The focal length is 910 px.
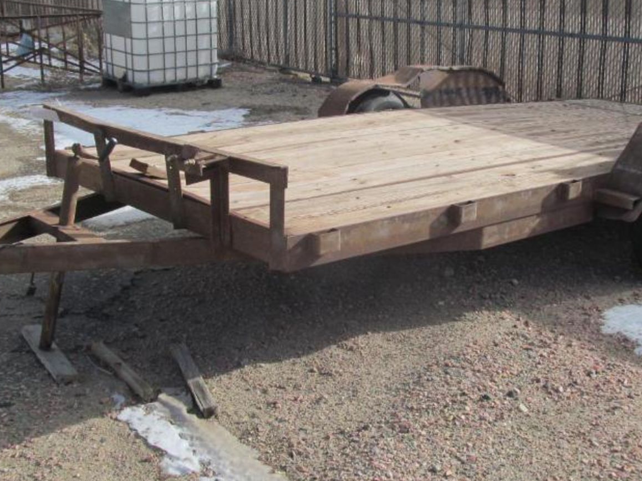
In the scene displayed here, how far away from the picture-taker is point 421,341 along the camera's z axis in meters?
4.98

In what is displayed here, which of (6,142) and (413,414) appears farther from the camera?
(6,142)

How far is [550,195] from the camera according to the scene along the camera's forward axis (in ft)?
16.8

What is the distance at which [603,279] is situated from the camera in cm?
590

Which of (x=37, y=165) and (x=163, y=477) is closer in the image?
(x=163, y=477)

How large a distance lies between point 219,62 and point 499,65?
8.27 metres

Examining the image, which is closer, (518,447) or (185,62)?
(518,447)

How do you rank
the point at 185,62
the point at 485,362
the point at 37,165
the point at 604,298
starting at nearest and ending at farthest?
the point at 485,362
the point at 604,298
the point at 37,165
the point at 185,62

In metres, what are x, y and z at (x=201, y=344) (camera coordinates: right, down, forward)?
(-0.65, 0.56, 5.02)

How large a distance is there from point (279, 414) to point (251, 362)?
1.90 feet

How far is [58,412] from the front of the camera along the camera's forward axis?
429cm

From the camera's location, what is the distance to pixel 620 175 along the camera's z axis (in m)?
5.38

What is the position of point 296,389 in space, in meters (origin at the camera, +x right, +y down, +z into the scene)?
(-0.12, 0.73, 4.52)

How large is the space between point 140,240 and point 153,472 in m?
1.10

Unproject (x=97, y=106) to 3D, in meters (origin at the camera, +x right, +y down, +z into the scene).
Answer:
(-3.34, -2.00, 13.63)

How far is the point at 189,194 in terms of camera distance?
4726mm

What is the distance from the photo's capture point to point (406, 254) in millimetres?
5292

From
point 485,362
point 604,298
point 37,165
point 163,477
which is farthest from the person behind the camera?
point 37,165

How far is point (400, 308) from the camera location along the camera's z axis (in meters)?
5.42

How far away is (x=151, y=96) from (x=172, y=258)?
10.7 meters

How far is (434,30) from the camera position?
40.8 feet

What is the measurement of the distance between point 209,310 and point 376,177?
1260 millimetres

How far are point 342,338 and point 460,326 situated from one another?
0.68m
